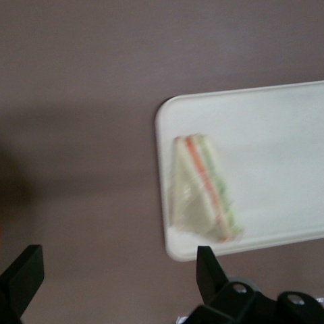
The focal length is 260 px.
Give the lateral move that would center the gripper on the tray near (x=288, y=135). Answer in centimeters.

About 23.8 centimeters to the right.

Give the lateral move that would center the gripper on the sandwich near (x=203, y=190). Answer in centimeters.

About 10.6 centimeters to the right.

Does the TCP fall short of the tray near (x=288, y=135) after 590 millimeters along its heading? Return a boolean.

false

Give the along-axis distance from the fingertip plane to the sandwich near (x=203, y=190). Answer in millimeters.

Estimated 229 millimeters.

